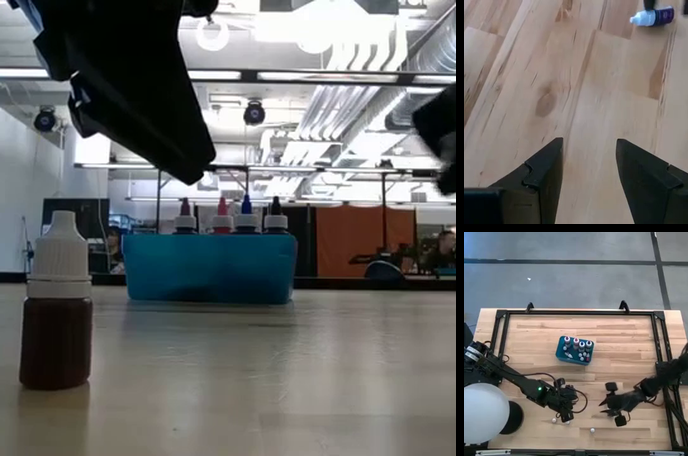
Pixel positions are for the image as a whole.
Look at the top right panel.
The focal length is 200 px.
what sideways move puts the gripper in line with the purple bottle seen at (652, 15)?
[1] left by 0.075 m
[2] right by 0.075 m
=> 2
Estimate how much forward motion is left before the fingertips come level with the purple bottle seen at (652, 15).
[1] 0.637 m
[2] 0.072 m
[3] 0.307 m
[4] 0.148 m
=> 4
